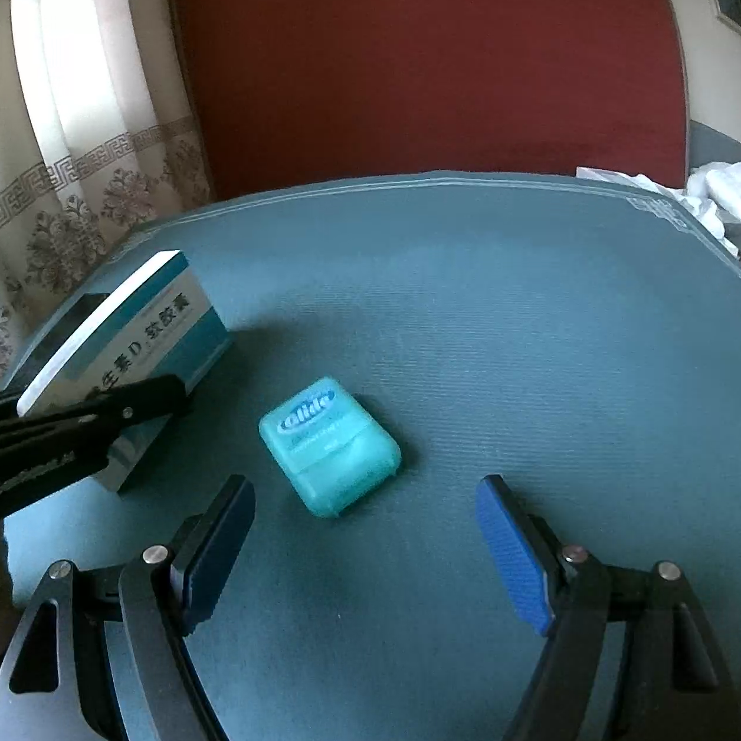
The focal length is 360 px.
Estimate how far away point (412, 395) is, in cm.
15.1
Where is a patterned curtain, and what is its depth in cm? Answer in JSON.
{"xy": [76, 207], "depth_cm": 37.7}
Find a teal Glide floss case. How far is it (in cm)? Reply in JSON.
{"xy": [330, 446], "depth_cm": 12.1}
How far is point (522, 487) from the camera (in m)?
0.115
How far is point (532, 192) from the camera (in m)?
0.287
